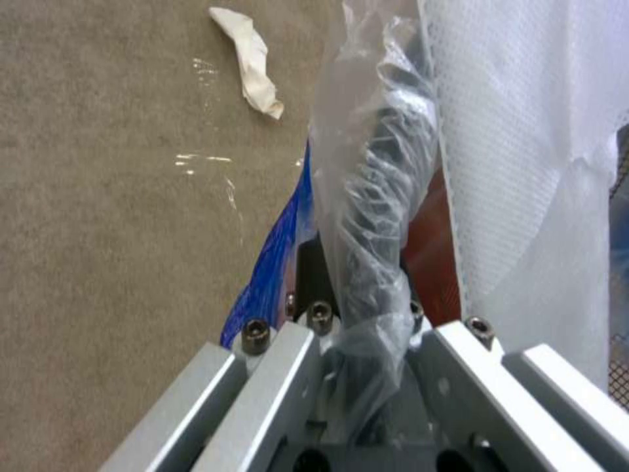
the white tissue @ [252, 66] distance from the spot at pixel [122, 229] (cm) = 33.7
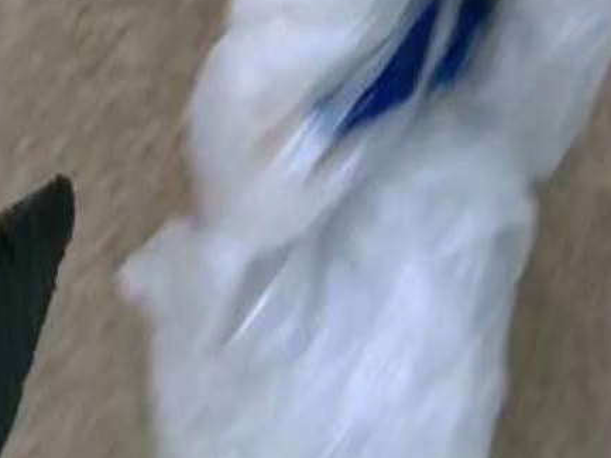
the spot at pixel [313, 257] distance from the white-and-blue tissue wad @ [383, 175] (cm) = 1.5
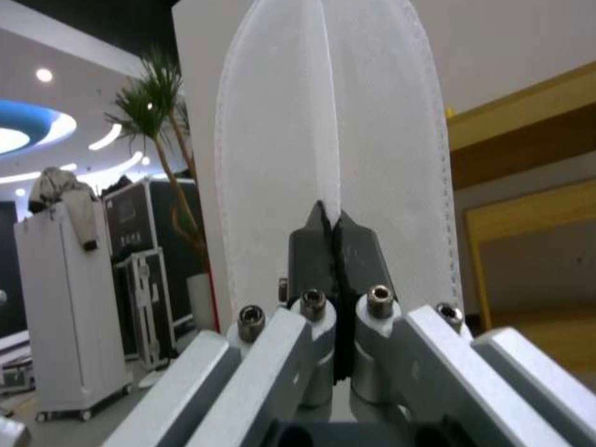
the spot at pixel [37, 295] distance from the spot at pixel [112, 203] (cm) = 126.0
